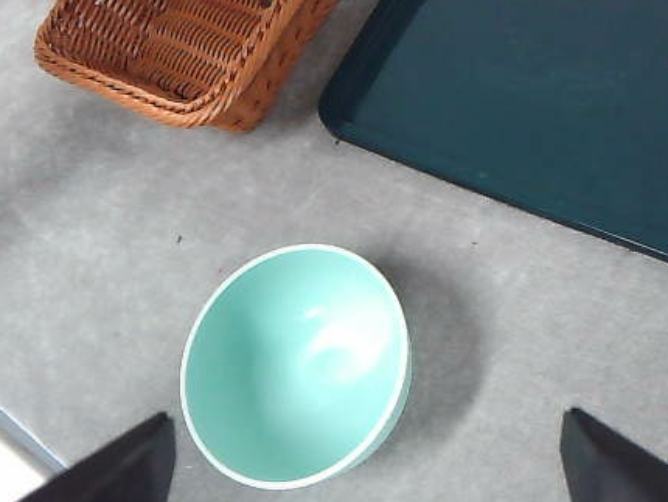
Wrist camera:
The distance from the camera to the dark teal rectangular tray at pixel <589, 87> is 38.7 cm.
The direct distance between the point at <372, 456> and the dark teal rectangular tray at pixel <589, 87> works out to 23.4 cm.
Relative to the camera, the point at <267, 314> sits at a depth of 38.8 cm.
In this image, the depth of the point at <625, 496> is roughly 9.4 cm.
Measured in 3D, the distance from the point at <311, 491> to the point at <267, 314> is 9.7 cm.
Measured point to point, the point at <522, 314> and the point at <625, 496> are 26.8 cm apart.
